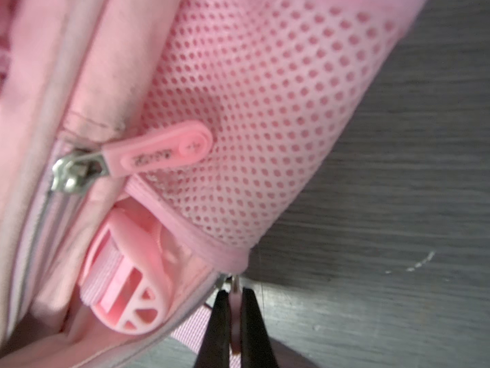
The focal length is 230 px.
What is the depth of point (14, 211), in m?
0.063
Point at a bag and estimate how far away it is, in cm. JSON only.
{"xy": [142, 100], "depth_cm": 6.4}
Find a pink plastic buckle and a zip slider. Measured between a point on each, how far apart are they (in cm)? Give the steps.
Pink plastic buckle: at (126, 289), depth ≈ 7.2 cm
Zip slider: at (173, 146), depth ≈ 6.3 cm
Offset in the image plane ≈ 4.5 cm
Depth offset = 7.2 - 6.3 = 0.9 cm
Total distance = sqrt(offset in the image plane^2 + depth offset^2) = sqrt(4.5^2 + 0.9^2) = 4.6 cm
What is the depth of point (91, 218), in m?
0.070
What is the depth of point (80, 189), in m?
0.063
